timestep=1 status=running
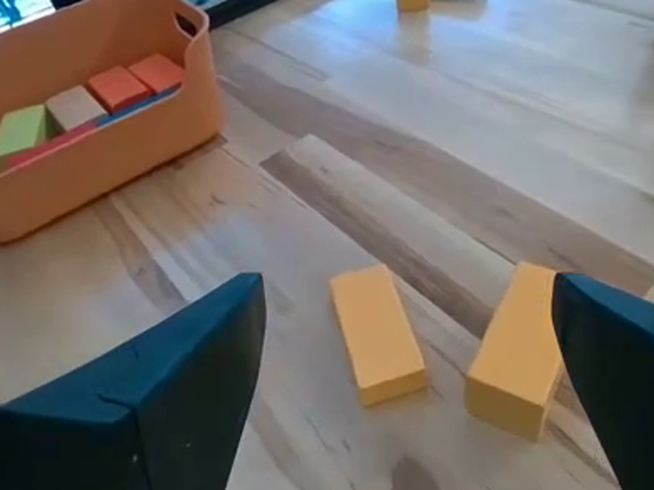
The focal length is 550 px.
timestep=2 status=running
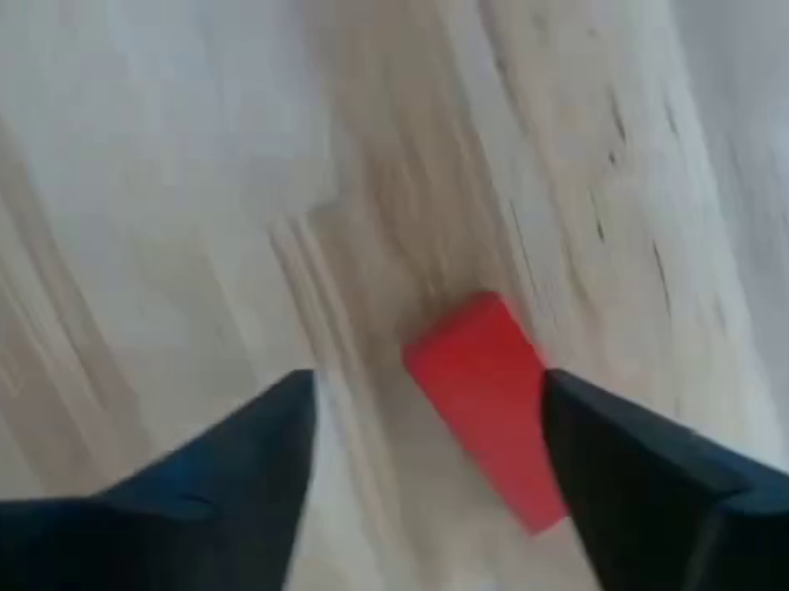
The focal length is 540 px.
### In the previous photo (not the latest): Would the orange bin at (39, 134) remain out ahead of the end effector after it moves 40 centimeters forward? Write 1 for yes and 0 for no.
0

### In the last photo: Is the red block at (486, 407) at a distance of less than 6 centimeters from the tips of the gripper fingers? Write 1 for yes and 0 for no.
1

